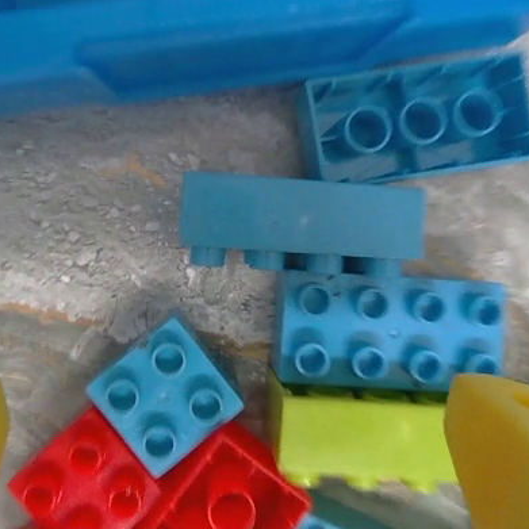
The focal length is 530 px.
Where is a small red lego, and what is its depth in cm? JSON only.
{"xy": [85, 482], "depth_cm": 14.4}
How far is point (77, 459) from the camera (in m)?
0.144
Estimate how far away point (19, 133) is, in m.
0.167
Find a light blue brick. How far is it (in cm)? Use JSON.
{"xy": [383, 332], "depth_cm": 14.9}
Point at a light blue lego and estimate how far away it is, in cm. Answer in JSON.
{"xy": [164, 394], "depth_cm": 14.6}
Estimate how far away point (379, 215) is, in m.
0.139
